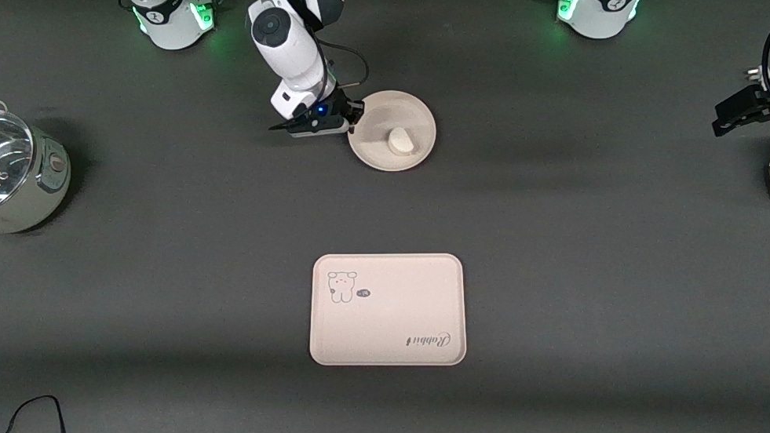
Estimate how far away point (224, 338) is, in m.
1.02
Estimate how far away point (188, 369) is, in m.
1.00
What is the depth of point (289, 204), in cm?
111.5
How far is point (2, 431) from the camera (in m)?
0.98
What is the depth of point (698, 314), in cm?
99.4
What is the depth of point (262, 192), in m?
1.13
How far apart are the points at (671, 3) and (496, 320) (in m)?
0.90
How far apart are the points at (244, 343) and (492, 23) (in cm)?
93.3
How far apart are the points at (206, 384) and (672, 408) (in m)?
0.87
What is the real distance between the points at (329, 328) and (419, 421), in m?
0.24
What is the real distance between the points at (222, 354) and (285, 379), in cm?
13.6
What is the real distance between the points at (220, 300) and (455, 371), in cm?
49.0
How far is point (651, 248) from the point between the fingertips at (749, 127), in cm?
42.1
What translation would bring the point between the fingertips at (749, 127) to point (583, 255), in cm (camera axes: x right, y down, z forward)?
-7.1, 21.4, 36.5
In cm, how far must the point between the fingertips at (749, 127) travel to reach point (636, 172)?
43.1
